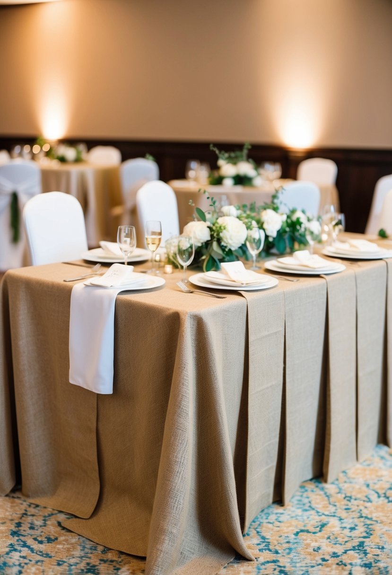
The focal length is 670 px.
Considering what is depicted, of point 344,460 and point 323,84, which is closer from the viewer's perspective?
point 344,460

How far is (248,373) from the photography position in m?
2.13

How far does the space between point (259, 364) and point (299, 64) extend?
5.75 meters

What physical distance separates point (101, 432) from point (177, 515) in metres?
0.48

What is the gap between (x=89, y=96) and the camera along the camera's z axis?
30.1ft

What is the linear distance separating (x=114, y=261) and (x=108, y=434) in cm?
70

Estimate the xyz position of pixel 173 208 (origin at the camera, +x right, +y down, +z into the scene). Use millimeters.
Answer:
(-125, -437, 3695)

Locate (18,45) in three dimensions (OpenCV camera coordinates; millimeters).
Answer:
(-2629, -3577, 9906)

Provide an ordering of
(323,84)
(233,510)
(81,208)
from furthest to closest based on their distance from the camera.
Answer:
1. (323,84)
2. (81,208)
3. (233,510)

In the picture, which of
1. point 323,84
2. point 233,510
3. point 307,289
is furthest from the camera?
point 323,84

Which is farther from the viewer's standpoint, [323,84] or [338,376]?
[323,84]

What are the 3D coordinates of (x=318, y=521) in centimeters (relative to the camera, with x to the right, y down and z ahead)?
(42, 81, 231)

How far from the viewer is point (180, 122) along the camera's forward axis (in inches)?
328

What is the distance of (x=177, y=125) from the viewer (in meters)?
8.38

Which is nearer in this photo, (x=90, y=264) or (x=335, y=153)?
(x=90, y=264)

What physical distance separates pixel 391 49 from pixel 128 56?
11.5 ft

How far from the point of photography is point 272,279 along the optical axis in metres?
2.29

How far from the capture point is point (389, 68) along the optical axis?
6.65 m

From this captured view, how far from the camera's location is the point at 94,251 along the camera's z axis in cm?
273

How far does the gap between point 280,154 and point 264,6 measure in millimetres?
1613

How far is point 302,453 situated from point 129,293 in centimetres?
93

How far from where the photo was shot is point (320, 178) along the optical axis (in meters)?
6.52

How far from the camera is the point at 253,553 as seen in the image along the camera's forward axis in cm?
210
